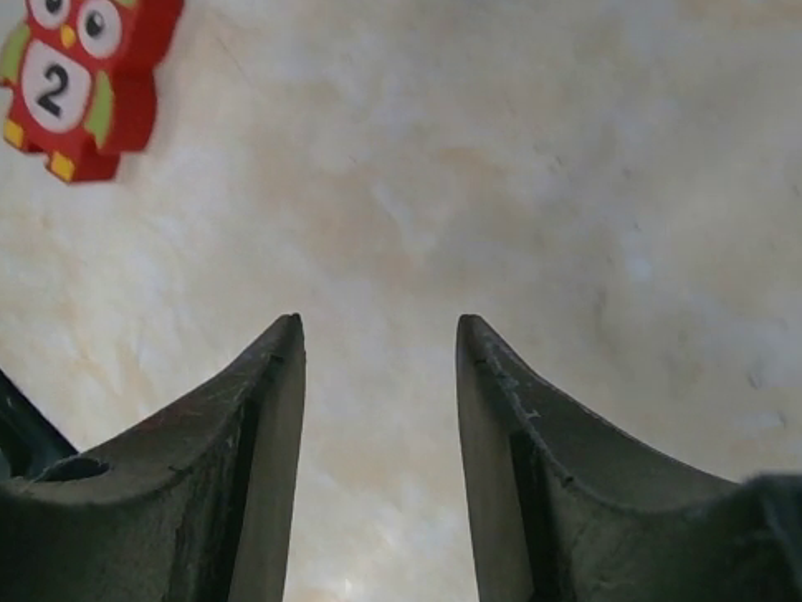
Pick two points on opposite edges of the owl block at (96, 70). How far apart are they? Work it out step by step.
Real size ≈ 5.2 cm
Opposite edges: (7, 39), (154, 90)
Size in pixels = √((154 − 7)² + (90 − 39)²) = 156 px
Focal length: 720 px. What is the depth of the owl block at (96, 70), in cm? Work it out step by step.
Depth = focal length × real size / size in pixels = 720 × 5.2 / 156 = 24.0 cm
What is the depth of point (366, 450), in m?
0.217
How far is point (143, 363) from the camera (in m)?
0.251
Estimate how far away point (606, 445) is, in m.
0.083
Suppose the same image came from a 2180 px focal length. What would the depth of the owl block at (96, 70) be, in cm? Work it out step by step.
Depth = focal length × real size / size in pixels = 2180 × 5.2 / 156 = 72.7 cm
